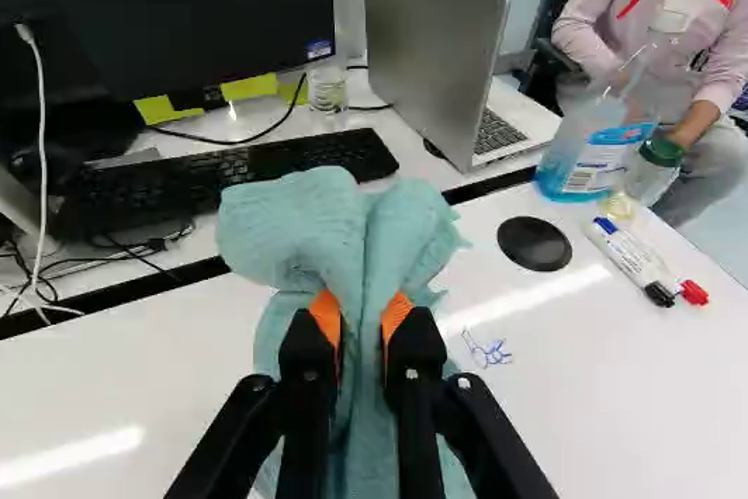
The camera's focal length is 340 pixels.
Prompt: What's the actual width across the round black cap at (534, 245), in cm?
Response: 9.1

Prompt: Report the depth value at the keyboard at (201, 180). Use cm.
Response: 45.1

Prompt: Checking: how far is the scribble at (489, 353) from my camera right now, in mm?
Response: 337

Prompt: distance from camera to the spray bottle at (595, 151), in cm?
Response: 40.2

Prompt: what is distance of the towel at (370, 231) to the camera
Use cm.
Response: 14.9

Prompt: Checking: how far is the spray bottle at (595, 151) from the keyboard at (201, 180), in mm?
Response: 500

